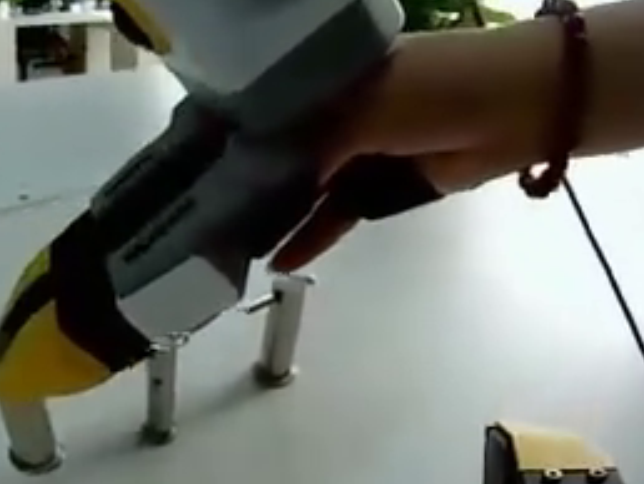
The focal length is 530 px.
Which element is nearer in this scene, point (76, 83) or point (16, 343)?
point (16, 343)

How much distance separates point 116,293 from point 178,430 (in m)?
0.138

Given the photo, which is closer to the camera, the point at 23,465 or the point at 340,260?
the point at 23,465

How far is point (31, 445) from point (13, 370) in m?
0.060

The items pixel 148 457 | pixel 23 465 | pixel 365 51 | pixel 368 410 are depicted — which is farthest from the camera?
pixel 368 410

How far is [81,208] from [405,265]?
0.996 ft

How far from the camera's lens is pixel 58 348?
151 mm

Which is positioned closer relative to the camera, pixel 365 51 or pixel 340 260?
pixel 365 51

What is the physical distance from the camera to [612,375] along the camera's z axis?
356 millimetres

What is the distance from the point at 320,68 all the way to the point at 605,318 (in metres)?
0.410

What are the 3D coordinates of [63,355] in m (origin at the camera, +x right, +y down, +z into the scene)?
(-0.081, 0.038, 0.152)

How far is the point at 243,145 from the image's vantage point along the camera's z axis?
15.3 cm

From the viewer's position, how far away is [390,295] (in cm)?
41.6

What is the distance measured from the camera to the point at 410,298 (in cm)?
41.6

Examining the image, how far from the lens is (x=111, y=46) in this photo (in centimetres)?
333.2

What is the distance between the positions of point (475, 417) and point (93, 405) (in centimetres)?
22.1

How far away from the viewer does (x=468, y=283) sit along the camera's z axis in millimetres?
454

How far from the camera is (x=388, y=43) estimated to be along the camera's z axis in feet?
0.494

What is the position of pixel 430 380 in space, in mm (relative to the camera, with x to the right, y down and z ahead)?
(73, 88, 328)

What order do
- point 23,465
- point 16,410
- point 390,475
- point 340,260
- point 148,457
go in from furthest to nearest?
point 340,260, point 390,475, point 148,457, point 23,465, point 16,410

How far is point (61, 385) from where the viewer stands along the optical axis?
0.157 meters

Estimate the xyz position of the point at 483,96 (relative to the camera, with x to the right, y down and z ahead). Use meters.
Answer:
(0.051, -0.043, 0.154)

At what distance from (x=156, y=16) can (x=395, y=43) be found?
0.074 meters
